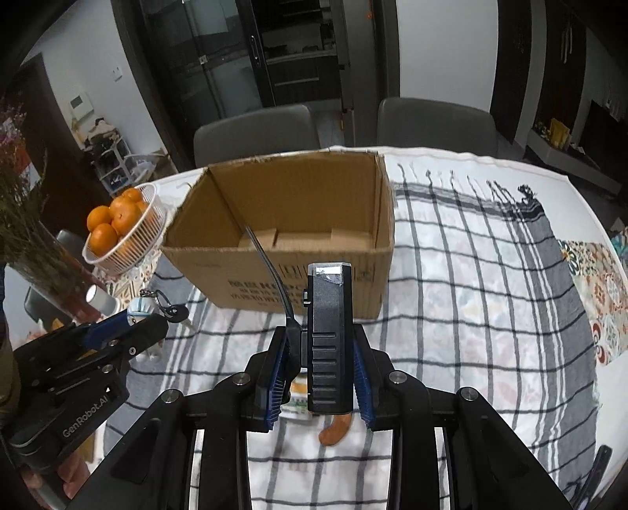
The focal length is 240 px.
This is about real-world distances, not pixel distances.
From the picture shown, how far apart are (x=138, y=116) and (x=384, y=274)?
6.108 ft

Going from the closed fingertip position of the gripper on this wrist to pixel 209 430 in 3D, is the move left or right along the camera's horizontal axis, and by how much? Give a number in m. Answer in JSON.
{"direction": "left", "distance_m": 0.032}

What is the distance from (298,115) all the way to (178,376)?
0.605 meters

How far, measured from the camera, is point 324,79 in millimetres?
2352

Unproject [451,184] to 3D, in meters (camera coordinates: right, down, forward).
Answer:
(0.281, -0.179, 0.427)

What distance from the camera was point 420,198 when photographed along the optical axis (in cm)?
41.2

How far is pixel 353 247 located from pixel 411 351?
16.8cm

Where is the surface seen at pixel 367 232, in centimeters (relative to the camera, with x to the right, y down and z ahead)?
(7.6, -5.8, 36.3)

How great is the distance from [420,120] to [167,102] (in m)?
1.623

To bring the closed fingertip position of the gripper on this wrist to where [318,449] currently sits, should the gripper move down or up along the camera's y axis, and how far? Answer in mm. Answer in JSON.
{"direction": "down", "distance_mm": 164}

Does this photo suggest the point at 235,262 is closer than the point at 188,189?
Yes

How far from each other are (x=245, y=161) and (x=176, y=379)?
1.033 ft

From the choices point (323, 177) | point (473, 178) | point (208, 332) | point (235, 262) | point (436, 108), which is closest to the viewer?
point (235, 262)

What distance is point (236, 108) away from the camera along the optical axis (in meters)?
1.231

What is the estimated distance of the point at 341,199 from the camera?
0.317 metres

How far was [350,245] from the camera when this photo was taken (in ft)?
1.158

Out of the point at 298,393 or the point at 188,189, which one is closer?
the point at 298,393

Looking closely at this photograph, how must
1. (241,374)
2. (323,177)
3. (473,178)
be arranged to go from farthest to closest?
1. (473,178)
2. (323,177)
3. (241,374)

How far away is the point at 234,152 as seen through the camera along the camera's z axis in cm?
59.0

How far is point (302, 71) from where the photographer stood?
2277 mm

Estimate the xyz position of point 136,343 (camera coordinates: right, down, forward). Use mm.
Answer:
(-108, 44, 110)

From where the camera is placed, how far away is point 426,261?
335 millimetres

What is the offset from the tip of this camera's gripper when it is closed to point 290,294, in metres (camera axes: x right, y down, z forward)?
(-0.030, -0.011, 0.126)

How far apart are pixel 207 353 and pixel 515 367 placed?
42.3 centimetres

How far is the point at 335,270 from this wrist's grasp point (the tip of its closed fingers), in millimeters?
42

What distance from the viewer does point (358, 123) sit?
1.402 m

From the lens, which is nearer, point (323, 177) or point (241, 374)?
point (241, 374)
